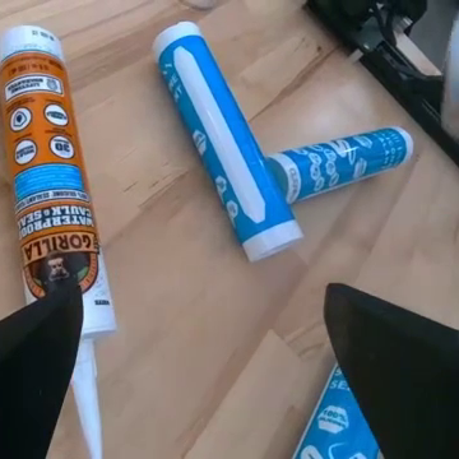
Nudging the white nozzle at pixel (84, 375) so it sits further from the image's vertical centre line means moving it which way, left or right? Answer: left
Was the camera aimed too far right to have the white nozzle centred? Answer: yes
